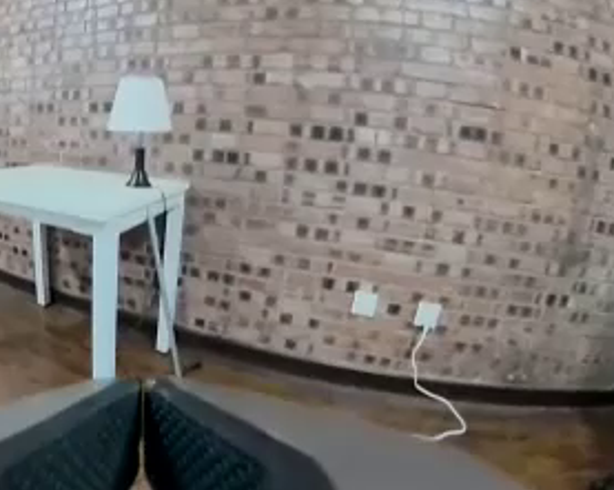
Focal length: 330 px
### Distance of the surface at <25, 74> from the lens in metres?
Approx. 1.02 m

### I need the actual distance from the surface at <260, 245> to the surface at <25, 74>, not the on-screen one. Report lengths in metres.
Approx. 1.36 m

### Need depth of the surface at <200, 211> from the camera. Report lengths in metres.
Approx. 1.25 m

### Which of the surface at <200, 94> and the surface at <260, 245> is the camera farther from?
The surface at <260, 245>

